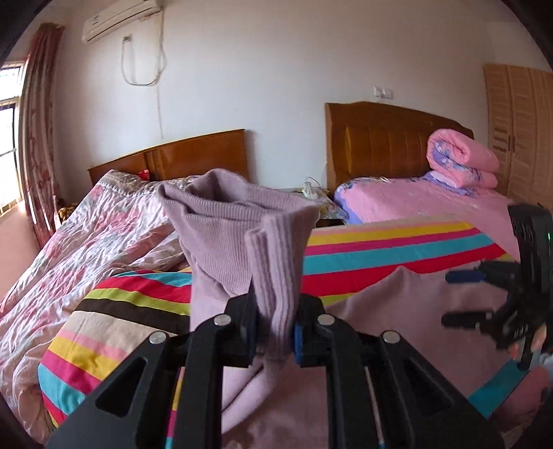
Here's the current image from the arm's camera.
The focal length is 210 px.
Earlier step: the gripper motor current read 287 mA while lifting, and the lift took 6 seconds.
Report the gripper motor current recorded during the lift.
287 mA
How far off is the surface at [131, 83] from whoever took this picture? Tell me briefly.
Estimated at 1123 millimeters.
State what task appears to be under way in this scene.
handling or folding cloth on a bed
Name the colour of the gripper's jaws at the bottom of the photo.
black
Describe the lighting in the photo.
Daylight from a window on the left lights the room softly.
i need the depth for the striped sheet at [380, 249]
Answer in a sentence.
That's 477 millimeters.
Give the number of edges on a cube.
12
